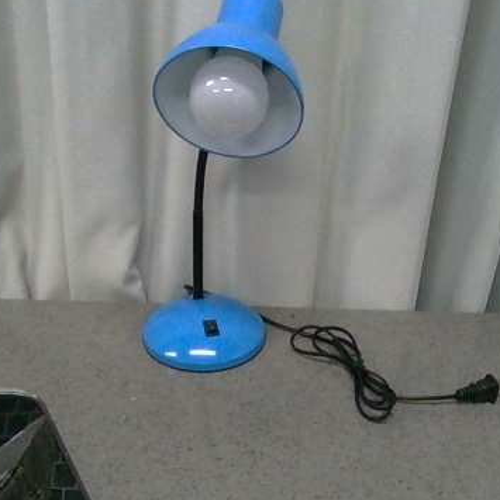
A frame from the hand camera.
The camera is 35.7 centimeters above the table.
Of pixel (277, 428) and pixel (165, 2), pixel (277, 428) is lower.
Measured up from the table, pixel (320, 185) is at 15.5 centimeters.
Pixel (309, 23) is 32.2 centimeters above the table.
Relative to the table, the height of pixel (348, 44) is 30.2 centimeters.
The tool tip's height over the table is 28.7 centimeters.
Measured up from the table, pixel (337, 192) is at 14.4 centimeters.
